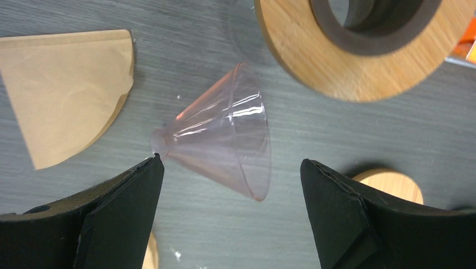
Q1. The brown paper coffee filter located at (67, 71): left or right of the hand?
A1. Left.

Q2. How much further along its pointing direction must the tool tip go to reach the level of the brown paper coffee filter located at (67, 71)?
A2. 9.8 cm.

